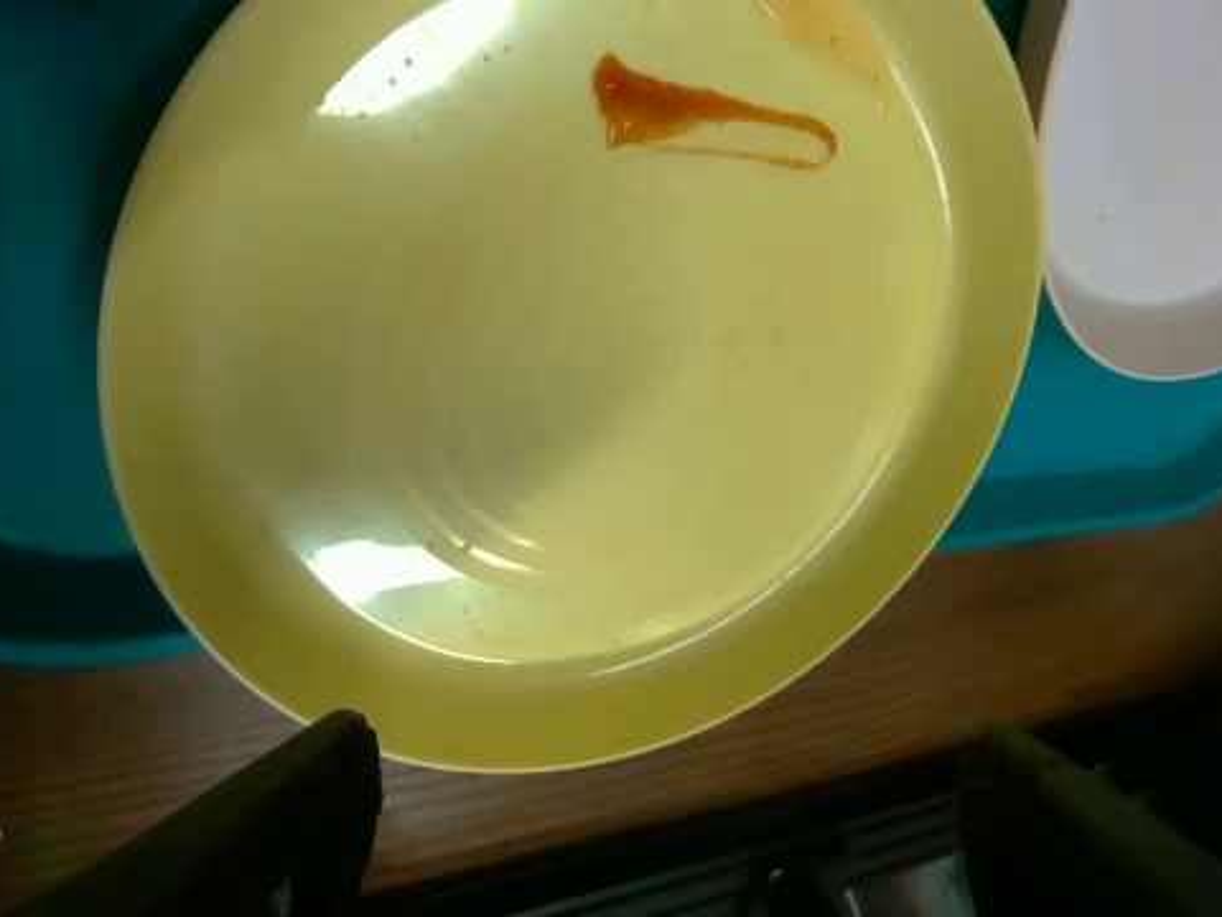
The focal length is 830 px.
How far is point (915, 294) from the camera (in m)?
0.197
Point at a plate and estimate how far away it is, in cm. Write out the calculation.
Pixel: (556, 385)
Edges: (103, 385), (1014, 385)
Size in pixels = 1014 - 103 = 911 px
Actual size ~ 18.4 cm
Depth = focal length * actual size / size in pixels = 830 * 18.4 / 911 = 16.8 cm
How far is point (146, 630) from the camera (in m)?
0.162
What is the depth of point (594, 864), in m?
0.291
